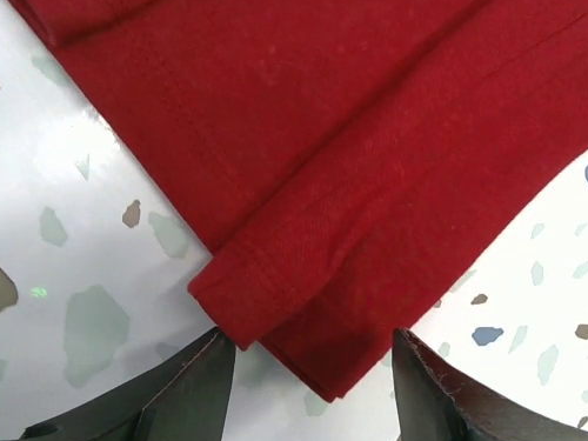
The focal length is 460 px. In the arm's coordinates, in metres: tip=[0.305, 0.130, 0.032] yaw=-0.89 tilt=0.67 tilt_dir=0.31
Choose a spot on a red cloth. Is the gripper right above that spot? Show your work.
Red cloth: pixel (346, 131)
Spot straight below the gripper: (300, 320)
Offset right in the picture ~ 0.017 m
Offset up in the picture ~ 0.065 m
Picture right, in the arm's axes = (cos(yaw), sin(yaw)) = (cos(-0.89), sin(-0.89)) = (0.629, -0.777)
Picture up, in the arm's axes = (-sin(yaw), cos(yaw)) = (0.777, 0.629)
Move = offset right * picture right + offset up * picture up = 0.017 * (0.629, -0.777) + 0.065 * (0.777, 0.629) = (0.061, 0.028) m
New position = tip + move = (0.305, 0.130) + (0.061, 0.028) = (0.366, 0.158) m
Length of the move = sqrt(0.061**2 + 0.028**2) = 0.067 m
Lined up (within 0.02 m)? 0.067 >= 0.02, so no
